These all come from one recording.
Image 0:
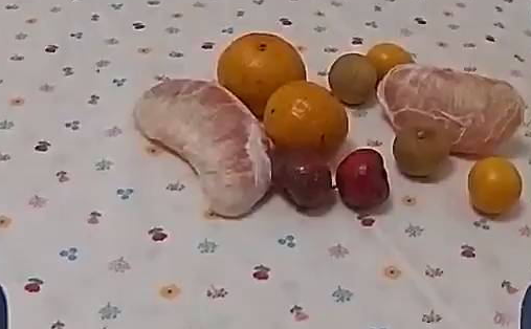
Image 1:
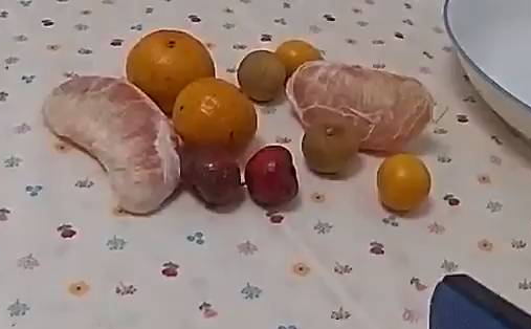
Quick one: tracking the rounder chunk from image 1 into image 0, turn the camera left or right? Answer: right
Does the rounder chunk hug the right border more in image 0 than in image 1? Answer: yes
